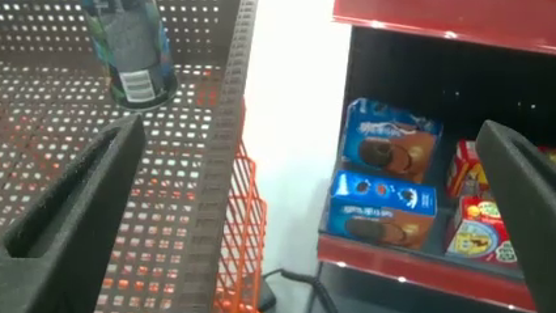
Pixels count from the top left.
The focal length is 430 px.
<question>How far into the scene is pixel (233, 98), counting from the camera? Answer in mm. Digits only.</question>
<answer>308</answer>
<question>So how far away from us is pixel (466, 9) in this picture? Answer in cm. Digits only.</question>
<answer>30.7</answer>
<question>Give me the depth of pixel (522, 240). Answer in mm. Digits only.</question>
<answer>105</answer>
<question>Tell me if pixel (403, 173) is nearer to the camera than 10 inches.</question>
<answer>No.</answer>
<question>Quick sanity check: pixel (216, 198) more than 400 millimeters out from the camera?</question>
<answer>No.</answer>
